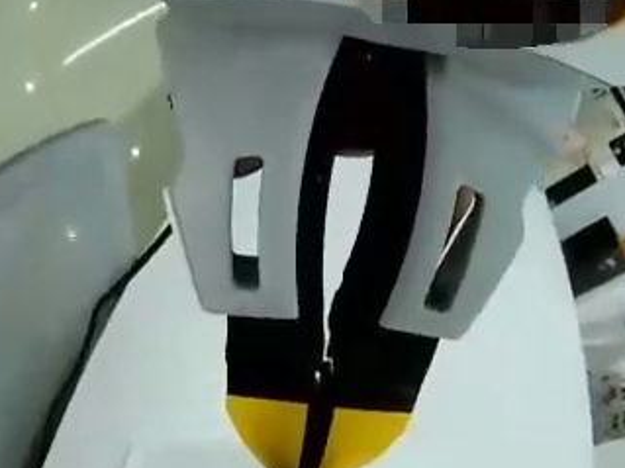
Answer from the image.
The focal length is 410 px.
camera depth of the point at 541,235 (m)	1.3
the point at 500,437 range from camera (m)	0.6
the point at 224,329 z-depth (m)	0.4
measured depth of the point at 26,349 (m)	0.3
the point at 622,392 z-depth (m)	2.9
